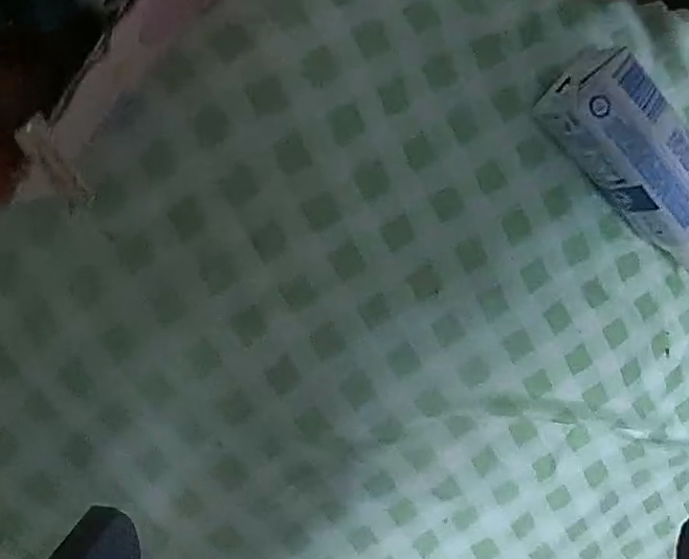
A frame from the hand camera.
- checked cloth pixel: (315, 260)
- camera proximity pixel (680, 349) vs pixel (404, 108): Pixel (404, 108)
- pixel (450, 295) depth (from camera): 0.308 metres
